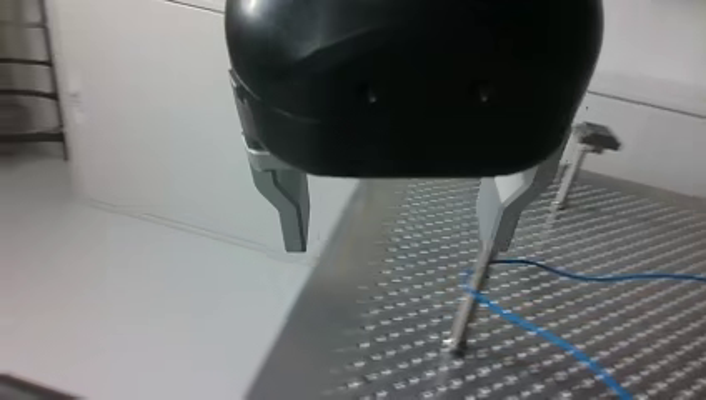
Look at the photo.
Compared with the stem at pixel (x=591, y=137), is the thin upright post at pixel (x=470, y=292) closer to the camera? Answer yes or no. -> Yes.
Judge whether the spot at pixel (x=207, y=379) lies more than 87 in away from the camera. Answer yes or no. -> No.
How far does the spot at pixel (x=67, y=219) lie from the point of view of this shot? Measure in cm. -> 156.6
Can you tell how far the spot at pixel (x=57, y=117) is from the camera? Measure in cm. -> 176.3
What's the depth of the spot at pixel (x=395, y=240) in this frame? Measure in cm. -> 51.6
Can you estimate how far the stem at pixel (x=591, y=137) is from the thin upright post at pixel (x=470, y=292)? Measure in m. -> 0.302
